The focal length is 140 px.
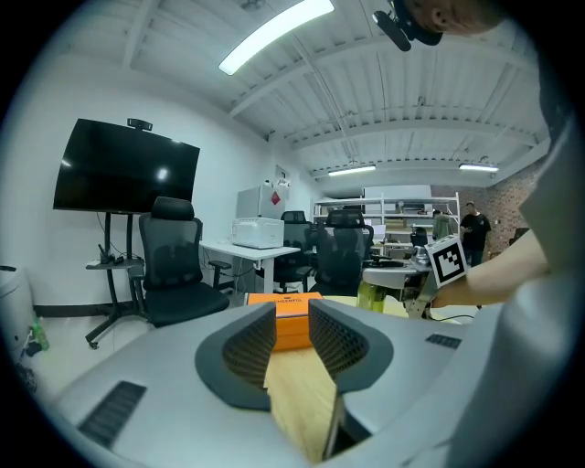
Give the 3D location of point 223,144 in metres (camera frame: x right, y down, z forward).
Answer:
(-1.417, -1.688, 2.242)

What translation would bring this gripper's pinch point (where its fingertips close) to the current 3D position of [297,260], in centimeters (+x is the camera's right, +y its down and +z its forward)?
(1.1, 43.3, 213.2)

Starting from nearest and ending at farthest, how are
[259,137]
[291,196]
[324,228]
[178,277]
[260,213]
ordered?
[178,277], [324,228], [260,213], [259,137], [291,196]

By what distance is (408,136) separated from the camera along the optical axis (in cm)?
283.7

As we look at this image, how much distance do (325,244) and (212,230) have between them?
189.1 centimetres

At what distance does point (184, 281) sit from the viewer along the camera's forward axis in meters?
1.099

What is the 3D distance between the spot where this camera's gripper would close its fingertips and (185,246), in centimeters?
153.7

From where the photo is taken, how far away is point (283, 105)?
235.3 cm

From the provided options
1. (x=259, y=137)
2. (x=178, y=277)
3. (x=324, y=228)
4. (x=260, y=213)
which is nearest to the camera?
(x=178, y=277)

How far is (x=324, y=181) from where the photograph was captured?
6.321 metres

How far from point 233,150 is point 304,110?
1816mm

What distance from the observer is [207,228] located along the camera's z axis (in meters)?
2.092

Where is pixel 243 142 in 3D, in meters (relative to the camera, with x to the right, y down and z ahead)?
(-1.176, -1.996, 2.652)

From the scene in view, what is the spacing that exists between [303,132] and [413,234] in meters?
3.993

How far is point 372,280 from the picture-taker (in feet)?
0.721

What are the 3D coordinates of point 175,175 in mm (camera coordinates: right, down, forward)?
(-1362, -640, 1204)

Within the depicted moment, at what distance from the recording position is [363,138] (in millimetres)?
3422

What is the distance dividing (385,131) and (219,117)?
3723 mm

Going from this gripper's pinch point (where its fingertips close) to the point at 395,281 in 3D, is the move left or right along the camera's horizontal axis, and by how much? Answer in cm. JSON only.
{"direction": "right", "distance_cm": 16.4}

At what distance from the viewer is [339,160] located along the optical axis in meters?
4.899

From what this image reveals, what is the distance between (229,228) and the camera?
2.468 meters

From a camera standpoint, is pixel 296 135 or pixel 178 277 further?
pixel 296 135

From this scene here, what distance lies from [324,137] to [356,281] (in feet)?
12.221

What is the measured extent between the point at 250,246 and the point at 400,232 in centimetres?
494.6

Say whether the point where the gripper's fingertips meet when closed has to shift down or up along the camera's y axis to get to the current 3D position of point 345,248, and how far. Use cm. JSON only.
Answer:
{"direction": "down", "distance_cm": 13.6}

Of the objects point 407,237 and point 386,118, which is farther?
point 407,237

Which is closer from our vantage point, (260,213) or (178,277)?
(178,277)
